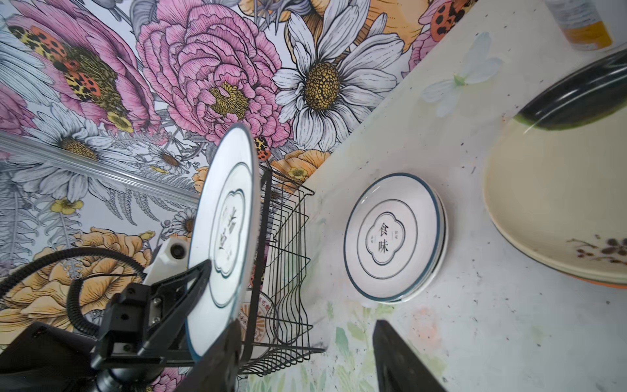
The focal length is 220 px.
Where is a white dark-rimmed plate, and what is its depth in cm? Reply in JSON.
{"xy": [395, 226], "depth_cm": 32.6}
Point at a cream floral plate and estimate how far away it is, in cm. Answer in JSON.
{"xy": [556, 174], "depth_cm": 18.2}
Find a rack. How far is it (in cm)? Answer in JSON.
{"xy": [284, 193], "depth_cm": 83.7}
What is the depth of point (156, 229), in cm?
79.2
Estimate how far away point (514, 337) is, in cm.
19.5
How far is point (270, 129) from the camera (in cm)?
58.9
